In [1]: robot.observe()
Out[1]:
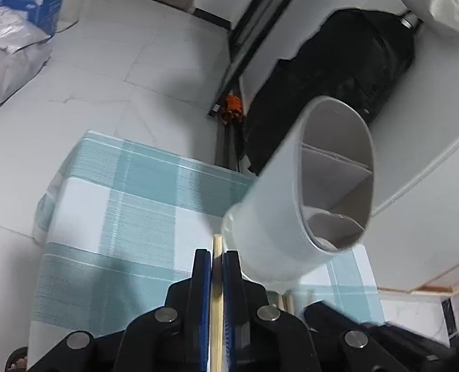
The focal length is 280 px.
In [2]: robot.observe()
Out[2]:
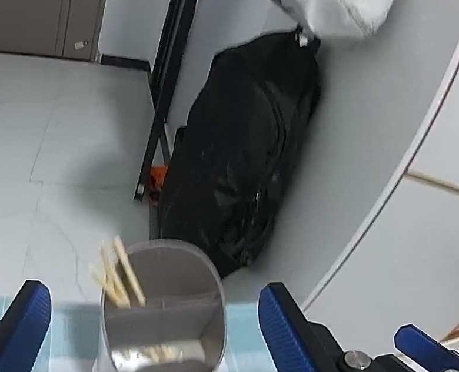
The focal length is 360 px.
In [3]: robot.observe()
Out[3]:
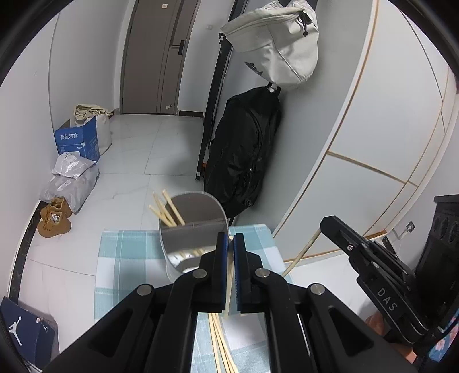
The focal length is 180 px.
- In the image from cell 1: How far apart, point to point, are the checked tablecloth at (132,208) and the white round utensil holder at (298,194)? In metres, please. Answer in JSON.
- {"estimate_m": 0.162}
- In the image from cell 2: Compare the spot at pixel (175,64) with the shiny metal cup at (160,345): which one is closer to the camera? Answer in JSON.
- {"estimate": "shiny metal cup at (160,345)"}
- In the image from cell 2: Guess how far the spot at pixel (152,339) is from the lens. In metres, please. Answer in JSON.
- {"estimate_m": 0.311}
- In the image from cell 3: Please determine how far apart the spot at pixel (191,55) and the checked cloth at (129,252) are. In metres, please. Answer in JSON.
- {"estimate_m": 2.366}
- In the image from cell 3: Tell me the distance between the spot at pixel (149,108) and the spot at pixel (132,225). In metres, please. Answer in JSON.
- {"estimate_m": 1.961}
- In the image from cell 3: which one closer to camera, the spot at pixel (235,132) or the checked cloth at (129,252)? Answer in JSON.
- {"estimate": "checked cloth at (129,252)"}
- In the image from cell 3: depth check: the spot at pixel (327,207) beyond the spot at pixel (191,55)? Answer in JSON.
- {"estimate": false}
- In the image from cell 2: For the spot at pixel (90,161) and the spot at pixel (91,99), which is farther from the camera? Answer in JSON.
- {"estimate": "spot at pixel (91,99)"}
